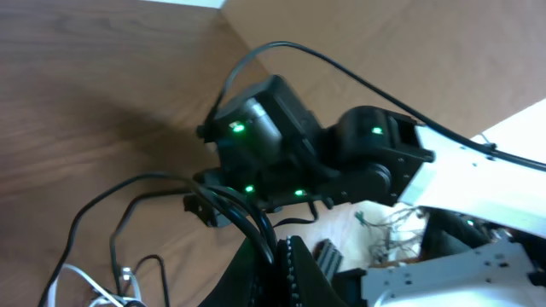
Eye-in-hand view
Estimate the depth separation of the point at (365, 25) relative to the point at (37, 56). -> 356 millimeters.
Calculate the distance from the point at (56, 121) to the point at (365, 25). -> 761 millimeters.
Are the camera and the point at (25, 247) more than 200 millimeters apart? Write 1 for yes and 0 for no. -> 1
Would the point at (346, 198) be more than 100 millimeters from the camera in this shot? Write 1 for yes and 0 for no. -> 1
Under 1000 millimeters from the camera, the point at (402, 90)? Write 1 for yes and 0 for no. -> 1
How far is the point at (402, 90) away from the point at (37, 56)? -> 826 millimeters.
